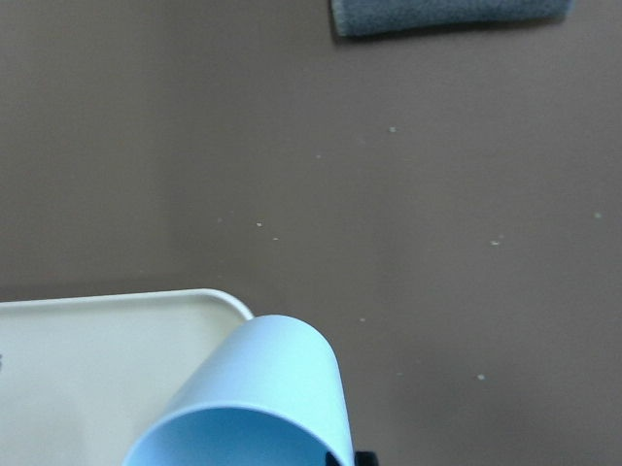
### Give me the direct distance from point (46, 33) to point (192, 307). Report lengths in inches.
7.7

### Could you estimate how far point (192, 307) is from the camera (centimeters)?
27.8

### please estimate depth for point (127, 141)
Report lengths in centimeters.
27.9

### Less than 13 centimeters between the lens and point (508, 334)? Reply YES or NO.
NO.

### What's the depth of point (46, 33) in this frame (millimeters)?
282

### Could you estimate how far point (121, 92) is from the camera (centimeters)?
27.7

